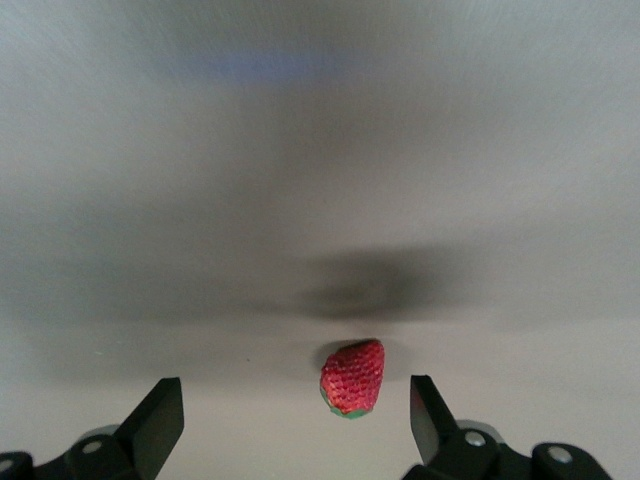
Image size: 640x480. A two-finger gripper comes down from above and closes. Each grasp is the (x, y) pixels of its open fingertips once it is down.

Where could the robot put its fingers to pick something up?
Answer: [[301, 362], [404, 369]]

